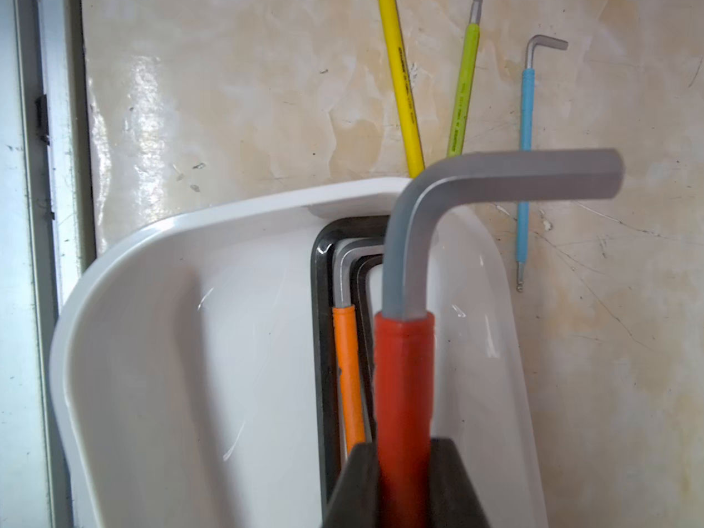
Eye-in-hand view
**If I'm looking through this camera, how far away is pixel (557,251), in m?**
0.228 m

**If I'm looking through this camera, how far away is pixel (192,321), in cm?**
19.8 cm

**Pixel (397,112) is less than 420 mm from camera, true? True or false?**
true

